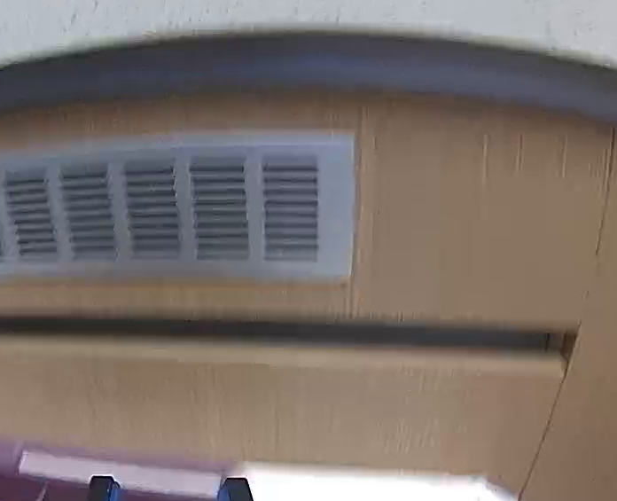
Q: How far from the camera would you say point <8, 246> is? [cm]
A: Approximately 29.6 cm
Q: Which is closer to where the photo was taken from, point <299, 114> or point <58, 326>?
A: Point <299, 114>
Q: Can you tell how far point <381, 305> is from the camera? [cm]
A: Approximately 31.2 cm
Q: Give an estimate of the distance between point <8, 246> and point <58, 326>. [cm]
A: Approximately 6.8 cm
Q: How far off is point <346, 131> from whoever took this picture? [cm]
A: Approximately 27.6 cm
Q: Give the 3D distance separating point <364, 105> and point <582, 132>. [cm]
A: Approximately 12.4 cm
